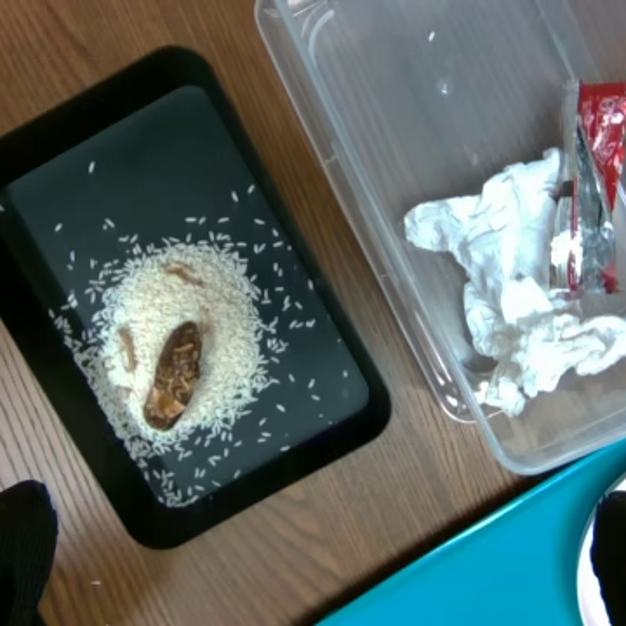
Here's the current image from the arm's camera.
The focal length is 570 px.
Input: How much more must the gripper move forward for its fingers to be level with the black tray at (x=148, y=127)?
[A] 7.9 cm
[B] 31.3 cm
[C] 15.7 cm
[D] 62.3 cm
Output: B
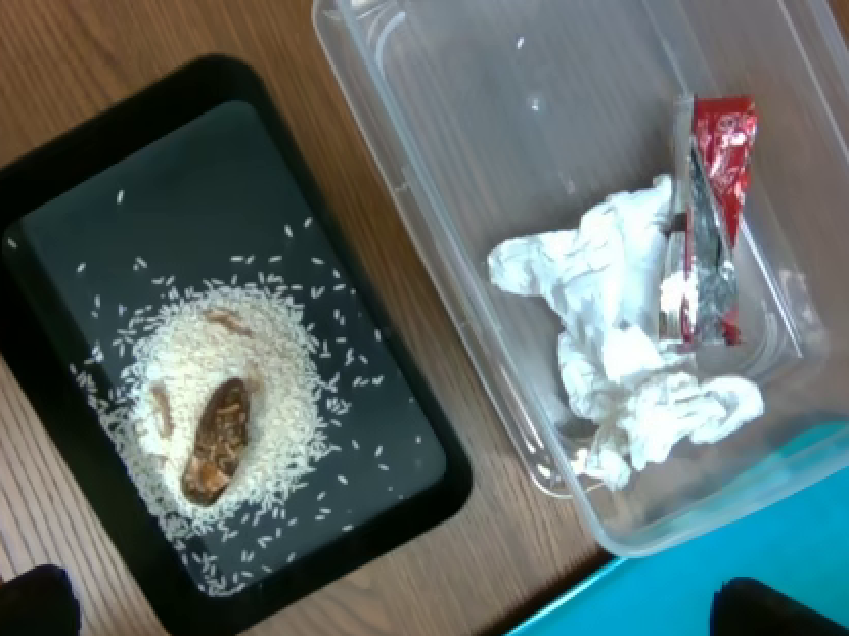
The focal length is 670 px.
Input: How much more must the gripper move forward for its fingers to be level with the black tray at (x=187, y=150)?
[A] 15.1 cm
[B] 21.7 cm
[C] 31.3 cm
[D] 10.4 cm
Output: C
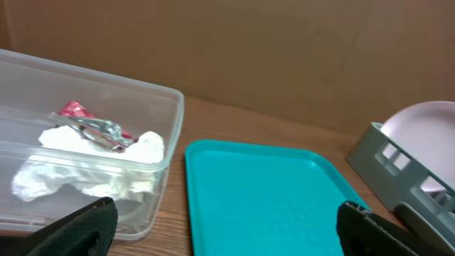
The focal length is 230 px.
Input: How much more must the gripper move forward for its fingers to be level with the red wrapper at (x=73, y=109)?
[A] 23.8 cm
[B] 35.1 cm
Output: A
